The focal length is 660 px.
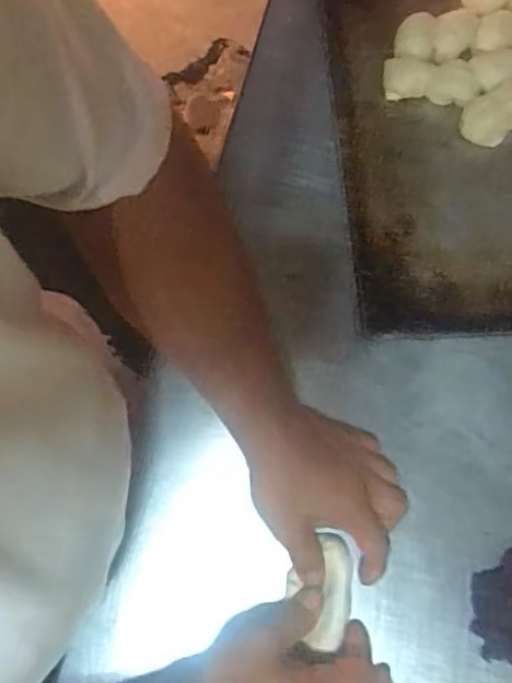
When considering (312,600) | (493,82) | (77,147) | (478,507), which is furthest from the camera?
(493,82)

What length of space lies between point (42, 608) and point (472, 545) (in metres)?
0.357

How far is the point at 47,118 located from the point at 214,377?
30.7 cm

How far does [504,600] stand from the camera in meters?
0.525

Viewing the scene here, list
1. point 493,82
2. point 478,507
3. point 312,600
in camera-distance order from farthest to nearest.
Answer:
point 493,82 > point 478,507 > point 312,600

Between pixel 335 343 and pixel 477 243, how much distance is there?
0.570 ft

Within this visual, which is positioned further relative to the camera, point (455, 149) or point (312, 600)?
point (455, 149)

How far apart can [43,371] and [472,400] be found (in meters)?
0.406

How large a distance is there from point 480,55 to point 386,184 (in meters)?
0.167

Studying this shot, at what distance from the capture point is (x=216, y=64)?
5.444 ft

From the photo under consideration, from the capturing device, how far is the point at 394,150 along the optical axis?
628mm

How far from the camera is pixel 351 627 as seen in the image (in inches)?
20.12

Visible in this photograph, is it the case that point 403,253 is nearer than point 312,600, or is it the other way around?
point 312,600

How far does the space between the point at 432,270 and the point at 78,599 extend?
0.406m

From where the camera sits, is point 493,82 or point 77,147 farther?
point 493,82

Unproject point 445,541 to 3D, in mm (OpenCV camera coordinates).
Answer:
(156, 162, 549)

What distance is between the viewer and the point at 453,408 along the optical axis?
1.893 ft

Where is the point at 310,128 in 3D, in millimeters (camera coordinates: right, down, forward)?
(54, -210, 632)

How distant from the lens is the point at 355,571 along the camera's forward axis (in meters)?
0.526

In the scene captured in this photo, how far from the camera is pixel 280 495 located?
514 millimetres

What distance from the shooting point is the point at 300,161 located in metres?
0.626

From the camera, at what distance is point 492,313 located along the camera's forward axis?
591 mm

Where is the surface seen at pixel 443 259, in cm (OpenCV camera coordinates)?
(17.6, -7.7, 60.7)
